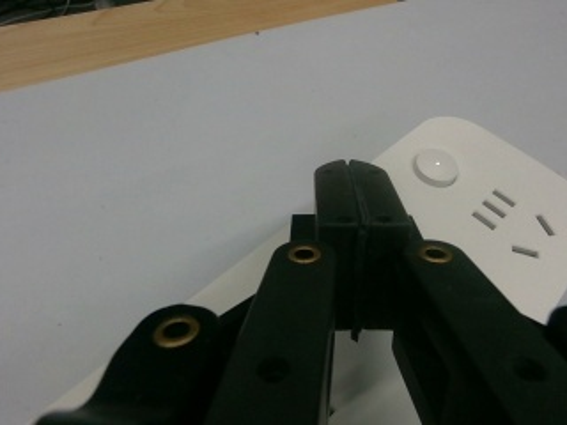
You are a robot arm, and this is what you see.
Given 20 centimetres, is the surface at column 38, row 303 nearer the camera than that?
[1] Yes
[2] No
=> [1]
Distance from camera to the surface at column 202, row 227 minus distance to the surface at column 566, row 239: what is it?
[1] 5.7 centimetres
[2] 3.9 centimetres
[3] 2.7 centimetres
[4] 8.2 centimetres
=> [2]
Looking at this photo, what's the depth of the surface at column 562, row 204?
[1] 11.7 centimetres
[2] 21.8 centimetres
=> [1]
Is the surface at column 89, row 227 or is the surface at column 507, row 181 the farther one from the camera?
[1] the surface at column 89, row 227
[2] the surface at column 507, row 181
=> [1]
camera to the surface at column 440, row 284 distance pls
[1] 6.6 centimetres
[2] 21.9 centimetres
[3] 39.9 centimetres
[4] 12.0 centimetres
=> [1]
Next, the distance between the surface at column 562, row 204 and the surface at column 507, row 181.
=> 1.9 centimetres
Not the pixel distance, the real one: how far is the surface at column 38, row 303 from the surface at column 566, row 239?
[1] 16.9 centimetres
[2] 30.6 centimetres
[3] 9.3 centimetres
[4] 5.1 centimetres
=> [1]
